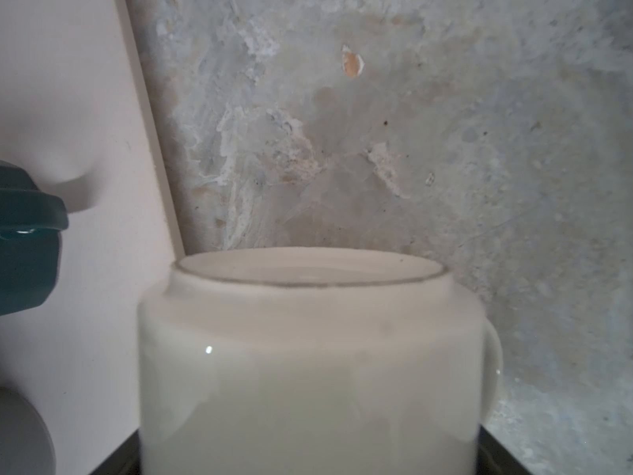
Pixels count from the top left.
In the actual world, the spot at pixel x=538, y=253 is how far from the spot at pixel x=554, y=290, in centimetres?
My estimate is 1.5 cm.
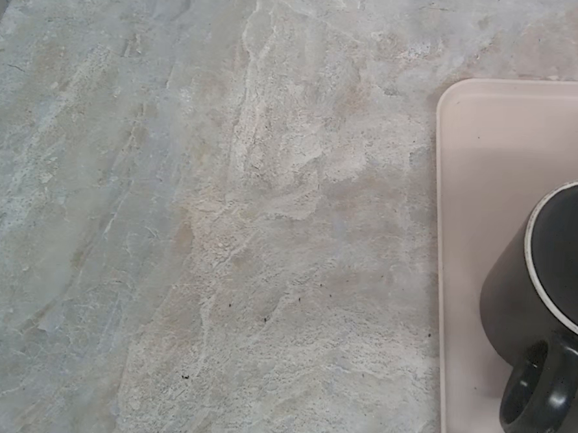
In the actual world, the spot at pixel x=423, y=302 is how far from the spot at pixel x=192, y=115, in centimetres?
My estimate is 23.1 cm.
